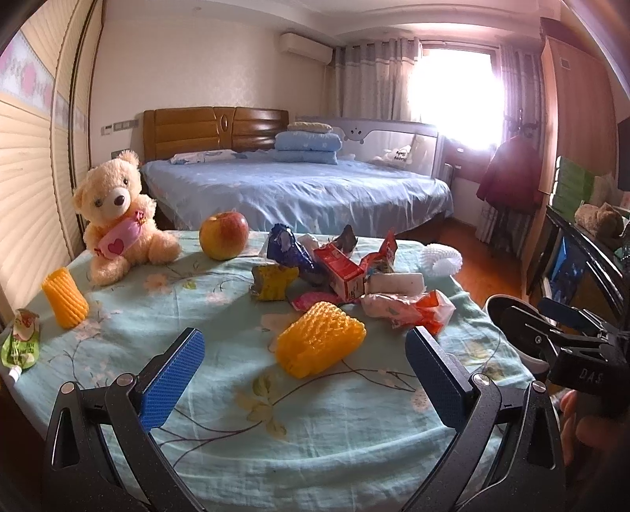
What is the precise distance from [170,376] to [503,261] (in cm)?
242.4

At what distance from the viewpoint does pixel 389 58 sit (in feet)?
6.909

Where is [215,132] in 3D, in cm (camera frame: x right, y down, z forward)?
(-93.5, -134.4, 223.0)

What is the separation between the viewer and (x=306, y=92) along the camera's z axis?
2.813 m

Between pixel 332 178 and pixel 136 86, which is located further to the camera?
pixel 136 86

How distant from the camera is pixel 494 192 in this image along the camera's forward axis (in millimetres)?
1681

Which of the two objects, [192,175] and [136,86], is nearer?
[192,175]

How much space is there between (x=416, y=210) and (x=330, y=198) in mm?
691

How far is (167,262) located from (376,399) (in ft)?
1.324

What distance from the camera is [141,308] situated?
28.8 centimetres

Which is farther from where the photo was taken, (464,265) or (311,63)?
(311,63)

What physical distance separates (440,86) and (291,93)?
1911 mm

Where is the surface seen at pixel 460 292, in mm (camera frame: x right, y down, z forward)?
(277, 59, 362)

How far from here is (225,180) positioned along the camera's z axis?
0.812 metres

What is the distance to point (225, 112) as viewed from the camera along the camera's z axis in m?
2.215

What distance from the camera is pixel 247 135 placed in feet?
8.181

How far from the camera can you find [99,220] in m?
0.294

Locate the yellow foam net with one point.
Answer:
[319, 344]
